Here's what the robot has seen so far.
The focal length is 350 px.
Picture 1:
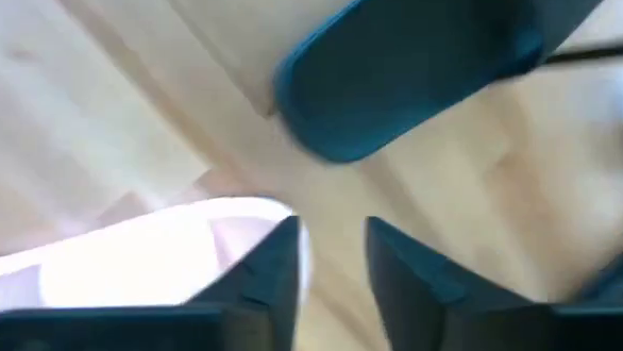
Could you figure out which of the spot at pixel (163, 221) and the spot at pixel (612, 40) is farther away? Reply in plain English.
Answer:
Of the spot at pixel (163, 221) and the spot at pixel (612, 40), the camera is farther from the spot at pixel (612, 40).
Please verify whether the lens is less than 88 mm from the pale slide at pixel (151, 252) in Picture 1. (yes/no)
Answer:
no
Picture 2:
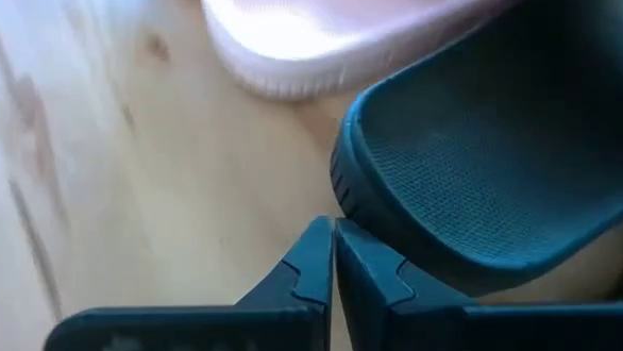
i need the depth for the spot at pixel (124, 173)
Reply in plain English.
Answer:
Along the camera's viewing axis, the spot at pixel (124, 173) is 148 mm out.
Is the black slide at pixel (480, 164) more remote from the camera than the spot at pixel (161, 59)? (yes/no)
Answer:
no
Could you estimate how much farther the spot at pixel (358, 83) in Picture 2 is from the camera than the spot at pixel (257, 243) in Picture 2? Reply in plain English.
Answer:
The depth gap between the spot at pixel (257, 243) in Picture 2 and the farther spot at pixel (358, 83) in Picture 2 is 21 mm.
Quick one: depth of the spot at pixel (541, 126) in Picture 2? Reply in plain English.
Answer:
The spot at pixel (541, 126) in Picture 2 lies at roughly 122 mm from the camera.
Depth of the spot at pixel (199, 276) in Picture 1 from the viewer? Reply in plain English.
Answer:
The camera depth at the spot at pixel (199, 276) in Picture 1 is 219 mm.
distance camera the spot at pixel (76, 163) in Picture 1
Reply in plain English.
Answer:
The spot at pixel (76, 163) in Picture 1 lies at roughly 190 mm from the camera.
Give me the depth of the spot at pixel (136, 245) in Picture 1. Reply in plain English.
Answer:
The depth of the spot at pixel (136, 245) in Picture 1 is 207 mm.
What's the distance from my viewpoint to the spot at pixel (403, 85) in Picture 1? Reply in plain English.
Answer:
The z-distance from the camera to the spot at pixel (403, 85) in Picture 1 is 219 mm.
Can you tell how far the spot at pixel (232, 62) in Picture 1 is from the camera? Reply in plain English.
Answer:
Relative to the camera, the spot at pixel (232, 62) in Picture 1 sits at a depth of 197 mm.
